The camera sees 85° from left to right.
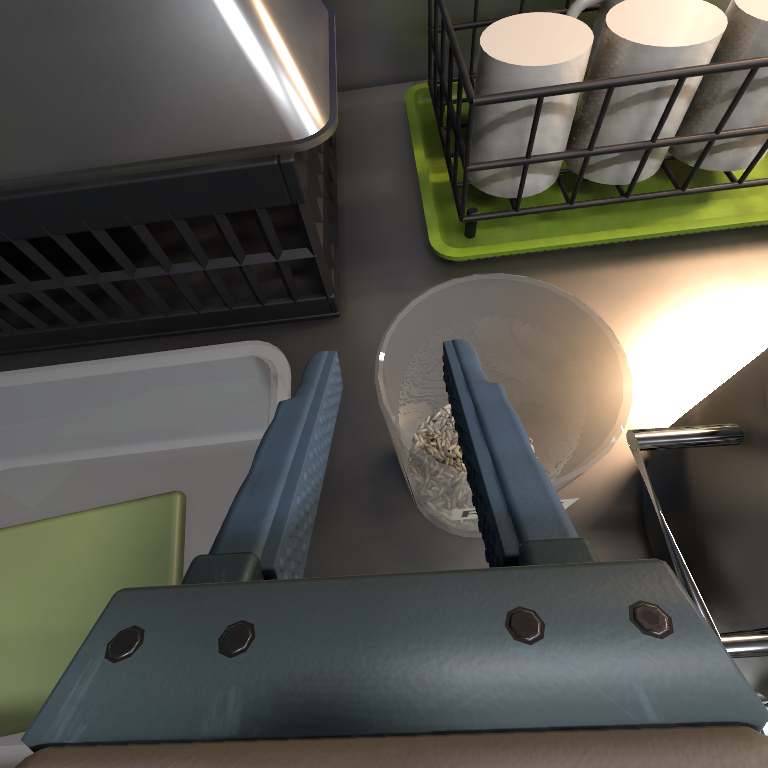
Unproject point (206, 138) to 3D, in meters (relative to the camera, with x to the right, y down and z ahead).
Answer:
(-0.093, -0.128, 0.220)

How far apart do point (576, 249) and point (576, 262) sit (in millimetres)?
15

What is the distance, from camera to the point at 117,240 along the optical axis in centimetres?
40.1

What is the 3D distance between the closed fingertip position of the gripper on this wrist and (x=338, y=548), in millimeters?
140

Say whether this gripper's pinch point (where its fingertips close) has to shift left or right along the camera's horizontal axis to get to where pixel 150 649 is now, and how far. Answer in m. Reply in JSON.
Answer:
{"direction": "left", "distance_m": 0.033}

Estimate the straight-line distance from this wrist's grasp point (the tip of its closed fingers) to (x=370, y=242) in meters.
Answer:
0.240

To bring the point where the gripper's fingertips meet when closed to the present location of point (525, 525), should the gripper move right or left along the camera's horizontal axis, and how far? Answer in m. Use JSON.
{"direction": "right", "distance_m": 0.023}

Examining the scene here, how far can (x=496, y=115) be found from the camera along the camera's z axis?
293 mm

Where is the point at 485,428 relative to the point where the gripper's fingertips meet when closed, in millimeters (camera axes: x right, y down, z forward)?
(23, 19, -61)

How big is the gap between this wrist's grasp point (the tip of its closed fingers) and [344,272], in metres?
0.216

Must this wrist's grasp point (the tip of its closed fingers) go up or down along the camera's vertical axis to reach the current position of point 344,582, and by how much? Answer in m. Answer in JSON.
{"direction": "down", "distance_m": 0.036}

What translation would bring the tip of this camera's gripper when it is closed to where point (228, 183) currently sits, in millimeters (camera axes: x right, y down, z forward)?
(-88, -102, 62)

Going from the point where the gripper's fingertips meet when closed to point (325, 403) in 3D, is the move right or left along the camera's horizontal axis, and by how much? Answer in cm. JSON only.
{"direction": "left", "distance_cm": 2.1}

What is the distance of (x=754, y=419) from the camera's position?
16.4 cm

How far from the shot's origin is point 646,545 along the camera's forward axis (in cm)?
23.9

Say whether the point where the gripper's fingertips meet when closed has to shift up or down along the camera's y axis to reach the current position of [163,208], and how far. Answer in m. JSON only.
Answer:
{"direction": "up", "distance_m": 0.093}

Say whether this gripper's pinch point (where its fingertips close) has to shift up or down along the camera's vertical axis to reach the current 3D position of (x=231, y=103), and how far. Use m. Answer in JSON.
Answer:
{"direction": "up", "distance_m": 0.133}

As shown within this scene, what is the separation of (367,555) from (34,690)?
18.4 centimetres

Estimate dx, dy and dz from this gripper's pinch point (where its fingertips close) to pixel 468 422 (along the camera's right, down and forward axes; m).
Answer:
(0.019, 0.018, -0.056)

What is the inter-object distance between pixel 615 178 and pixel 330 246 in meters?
0.231
